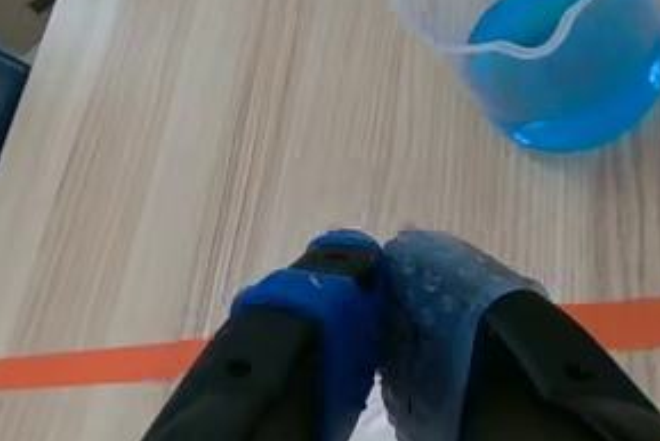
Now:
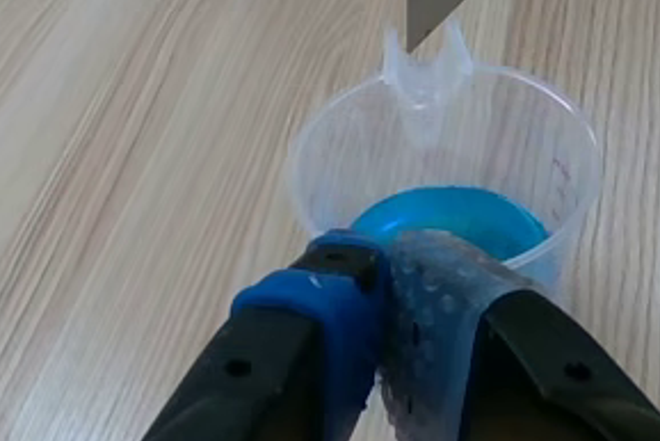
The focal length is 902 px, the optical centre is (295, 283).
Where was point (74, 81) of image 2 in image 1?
[234, 3]
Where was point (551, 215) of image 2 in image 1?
out of view
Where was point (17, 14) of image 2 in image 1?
out of view
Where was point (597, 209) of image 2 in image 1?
out of view
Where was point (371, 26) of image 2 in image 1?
out of view
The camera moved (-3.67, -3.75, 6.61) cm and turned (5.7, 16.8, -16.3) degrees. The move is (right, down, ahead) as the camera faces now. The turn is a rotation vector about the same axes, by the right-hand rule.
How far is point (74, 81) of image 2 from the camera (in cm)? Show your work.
Match in image 1: (234, 3)
Lens distortion: small
Corrected for the turn = (234, 3) rotated by (-5.7, -16.8, 16.3) degrees = (37, 42)
Disparity in y = 42 - 81 = -39 px
Pixels from centre = 42 - 283 = -241 px
Depth = (focal length * move down - pixels from centre * move ahead) / disparity = (902 * (-3.75) - (-241) * 6.61) / (-39) = (-3382.5 - (-1593.01)) / (-39) = -1789.49 / (-39) = 45.9 cm
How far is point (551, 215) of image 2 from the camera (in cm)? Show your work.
Match in image 1: out of view, so can't triangulate
Depth ~ 30.0 cm
